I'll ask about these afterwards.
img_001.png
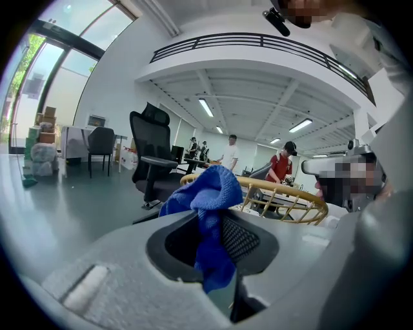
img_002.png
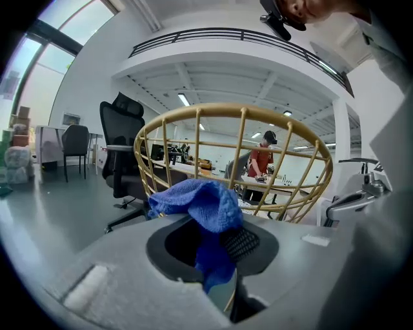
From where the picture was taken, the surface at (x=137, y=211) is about 0.65 meters away.
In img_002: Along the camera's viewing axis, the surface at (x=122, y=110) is 0.65 meters out.
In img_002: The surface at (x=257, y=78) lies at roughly 1.60 meters from the camera.
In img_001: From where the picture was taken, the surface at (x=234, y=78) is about 1.76 meters away.
